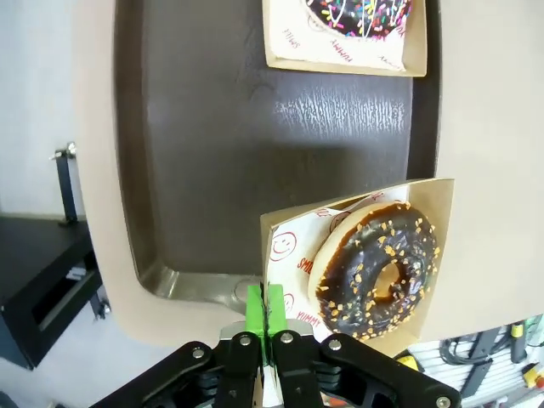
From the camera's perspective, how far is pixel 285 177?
0.281m

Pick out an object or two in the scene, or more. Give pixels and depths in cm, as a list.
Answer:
- paper-lined box (286, 254): 15.4 cm
- sprinkled chocolate donut (360, 11): 19.3 cm

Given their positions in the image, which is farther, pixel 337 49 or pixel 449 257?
pixel 449 257

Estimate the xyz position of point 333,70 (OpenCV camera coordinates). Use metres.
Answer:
(0.048, -0.107, 0.221)

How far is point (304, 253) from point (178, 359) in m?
0.088

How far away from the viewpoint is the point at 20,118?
104.6 centimetres

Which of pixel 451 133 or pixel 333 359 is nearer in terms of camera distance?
pixel 333 359

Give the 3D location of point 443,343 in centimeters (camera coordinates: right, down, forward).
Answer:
(36.1, 28.5, 53.3)

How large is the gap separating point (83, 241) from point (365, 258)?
1168 millimetres

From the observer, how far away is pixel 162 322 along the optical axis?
0.349 m

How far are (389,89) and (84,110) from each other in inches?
11.86

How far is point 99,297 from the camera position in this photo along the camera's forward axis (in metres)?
1.312

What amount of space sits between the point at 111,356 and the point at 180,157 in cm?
175.7

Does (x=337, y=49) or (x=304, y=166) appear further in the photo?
(x=304, y=166)

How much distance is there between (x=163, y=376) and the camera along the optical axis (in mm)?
83

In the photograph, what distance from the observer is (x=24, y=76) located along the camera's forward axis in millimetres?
978

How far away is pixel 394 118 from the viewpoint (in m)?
0.260

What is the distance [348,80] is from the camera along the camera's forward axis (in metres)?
0.249
